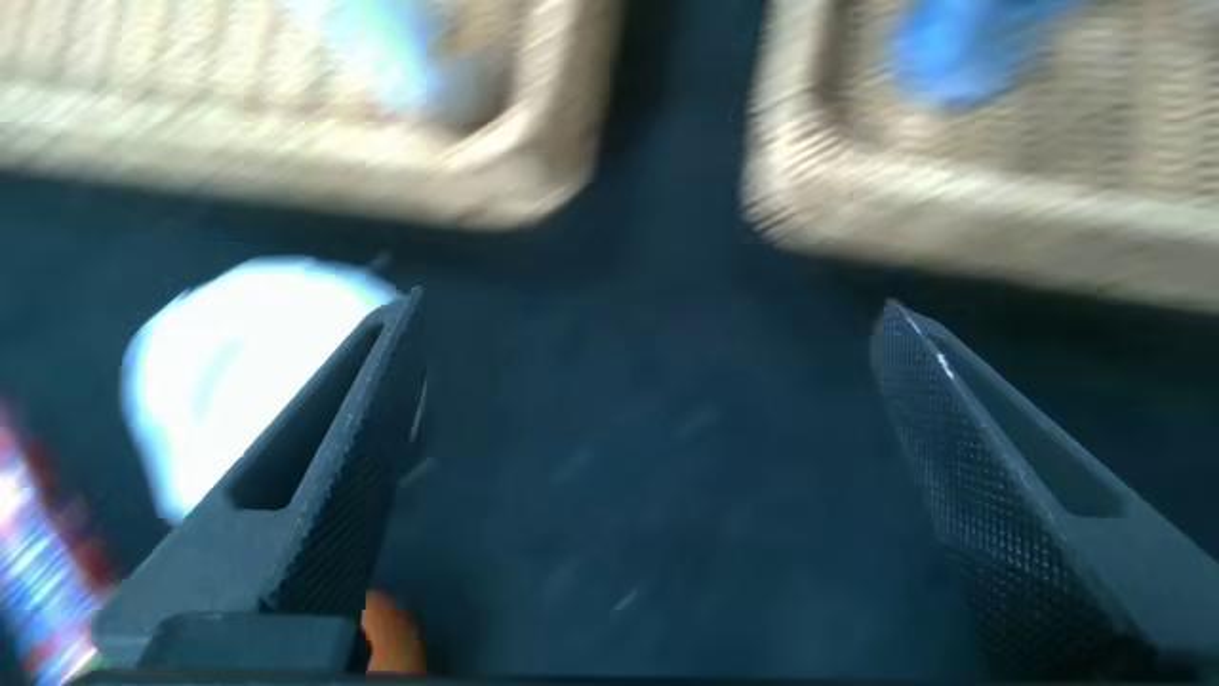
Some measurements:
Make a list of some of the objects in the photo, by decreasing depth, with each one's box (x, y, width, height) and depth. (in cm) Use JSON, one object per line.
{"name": "beige woven basket", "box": [0, 0, 621, 231], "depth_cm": 28.2}
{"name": "colorful patterned package", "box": [0, 408, 109, 278], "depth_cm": 26.1}
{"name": "white round object", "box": [122, 257, 276, 267], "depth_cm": 26.0}
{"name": "orange object", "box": [362, 591, 65, 84], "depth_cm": 22.4}
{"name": "beige woven basket", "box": [747, 0, 472, 309], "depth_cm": 22.4}
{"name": "light blue object", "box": [893, 0, 189, 107], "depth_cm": 20.6}
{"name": "light blue object", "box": [282, 0, 213, 128], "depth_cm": 18.8}

